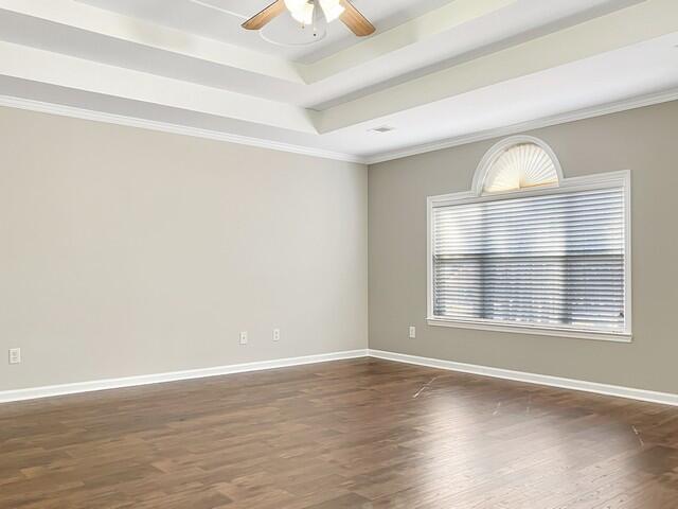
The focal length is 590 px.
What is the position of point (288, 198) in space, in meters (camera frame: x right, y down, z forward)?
(-0.58, -0.64, 6.78)

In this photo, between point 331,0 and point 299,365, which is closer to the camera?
point 331,0

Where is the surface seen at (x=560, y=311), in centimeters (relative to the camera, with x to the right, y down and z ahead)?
(209, 53, 556)

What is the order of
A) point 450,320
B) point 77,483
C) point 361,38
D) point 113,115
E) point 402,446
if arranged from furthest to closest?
1. point 450,320
2. point 113,115
3. point 361,38
4. point 402,446
5. point 77,483

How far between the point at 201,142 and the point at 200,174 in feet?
1.08

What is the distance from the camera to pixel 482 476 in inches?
120

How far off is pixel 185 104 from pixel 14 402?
9.42 feet

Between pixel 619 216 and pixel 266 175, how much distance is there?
360cm

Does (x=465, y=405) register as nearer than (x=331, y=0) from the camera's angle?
No

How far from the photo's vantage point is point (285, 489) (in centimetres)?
288

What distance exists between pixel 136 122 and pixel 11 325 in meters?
2.12

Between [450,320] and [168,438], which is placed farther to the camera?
[450,320]

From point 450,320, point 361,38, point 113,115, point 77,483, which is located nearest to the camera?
point 77,483

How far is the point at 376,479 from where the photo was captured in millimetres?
3002

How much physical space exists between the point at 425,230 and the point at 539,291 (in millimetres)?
1588

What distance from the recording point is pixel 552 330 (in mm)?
5562

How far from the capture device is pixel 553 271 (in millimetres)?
5645

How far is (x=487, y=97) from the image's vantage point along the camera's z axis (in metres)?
4.90

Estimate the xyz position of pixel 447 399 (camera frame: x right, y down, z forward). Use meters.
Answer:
(0.91, 1.21, 4.93)

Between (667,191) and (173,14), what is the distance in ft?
13.4

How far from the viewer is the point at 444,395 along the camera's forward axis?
201 inches

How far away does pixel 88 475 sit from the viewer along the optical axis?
121 inches

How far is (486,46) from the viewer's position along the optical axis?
4.42 meters
